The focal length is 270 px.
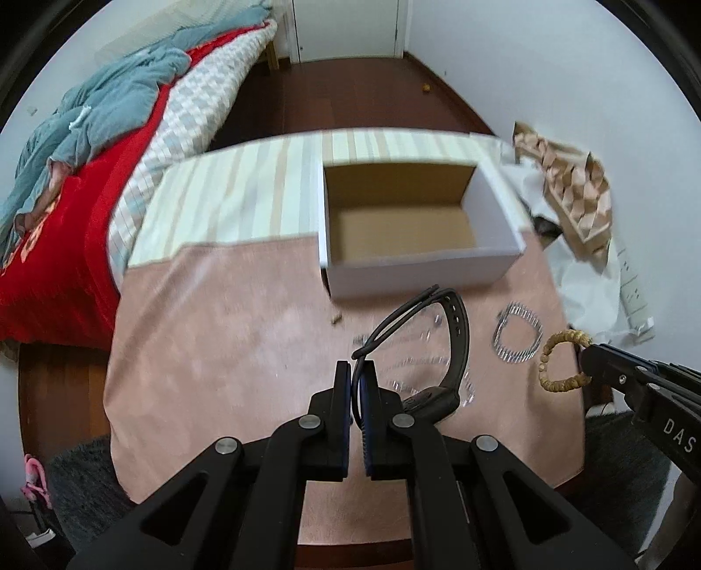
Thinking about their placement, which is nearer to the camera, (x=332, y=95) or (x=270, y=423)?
(x=270, y=423)

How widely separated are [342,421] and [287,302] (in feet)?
0.630

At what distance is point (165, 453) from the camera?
19.3 cm

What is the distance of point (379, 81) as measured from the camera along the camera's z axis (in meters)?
1.310

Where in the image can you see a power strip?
[633, 298]

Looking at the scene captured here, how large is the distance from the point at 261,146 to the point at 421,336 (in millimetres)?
365

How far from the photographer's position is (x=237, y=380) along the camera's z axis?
22.9 centimetres

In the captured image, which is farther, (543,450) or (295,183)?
(295,183)

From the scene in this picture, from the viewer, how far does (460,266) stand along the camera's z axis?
22.1cm

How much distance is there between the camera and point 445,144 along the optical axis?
360mm

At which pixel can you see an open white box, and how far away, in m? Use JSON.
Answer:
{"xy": [421, 228], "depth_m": 0.291}

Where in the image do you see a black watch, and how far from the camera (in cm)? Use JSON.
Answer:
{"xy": [456, 333], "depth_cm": 12.4}

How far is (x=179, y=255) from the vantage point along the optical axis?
0.271m

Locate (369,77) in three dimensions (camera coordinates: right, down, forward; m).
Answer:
(0.108, -1.464, 1.344)

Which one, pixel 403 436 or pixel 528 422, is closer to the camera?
pixel 403 436

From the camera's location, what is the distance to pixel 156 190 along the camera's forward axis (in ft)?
1.096

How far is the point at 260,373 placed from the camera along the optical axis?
233mm

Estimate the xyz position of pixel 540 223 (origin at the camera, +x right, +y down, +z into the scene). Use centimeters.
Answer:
(54.8, -21.6, 62.2)

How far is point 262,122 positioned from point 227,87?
0.684 m

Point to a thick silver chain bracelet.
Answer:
[517, 340]

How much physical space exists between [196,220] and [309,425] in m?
0.332
